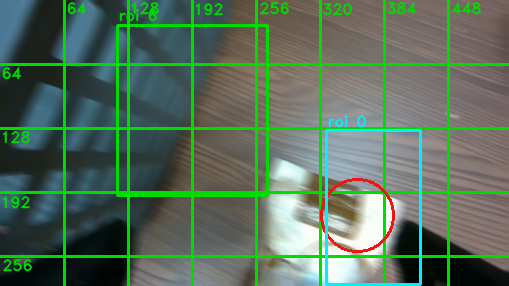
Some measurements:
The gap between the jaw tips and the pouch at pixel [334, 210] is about 23.2 centimetres.
